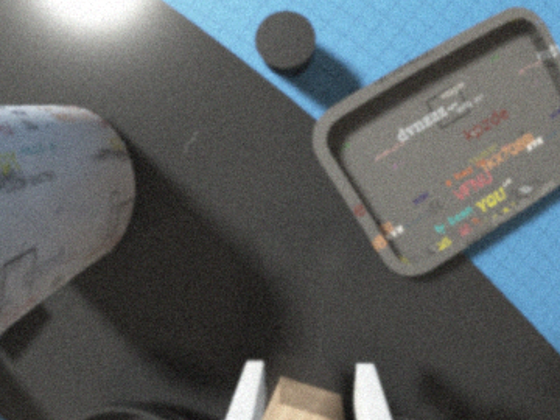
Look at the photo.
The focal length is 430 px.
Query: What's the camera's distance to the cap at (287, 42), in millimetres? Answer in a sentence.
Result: From the lens, the cap at (287, 42) is about 143 millimetres away.
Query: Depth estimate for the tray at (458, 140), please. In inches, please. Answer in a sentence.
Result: The tray at (458, 140) is at a depth of 6.7 inches.
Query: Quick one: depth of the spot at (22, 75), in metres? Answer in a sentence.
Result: The estimated depth of the spot at (22, 75) from the camera is 0.177 metres.
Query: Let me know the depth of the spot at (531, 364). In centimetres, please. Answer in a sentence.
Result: Measured from the camera, the spot at (531, 364) is 19.2 centimetres away.
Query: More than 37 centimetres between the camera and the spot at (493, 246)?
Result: no
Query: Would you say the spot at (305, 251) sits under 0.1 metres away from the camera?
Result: no
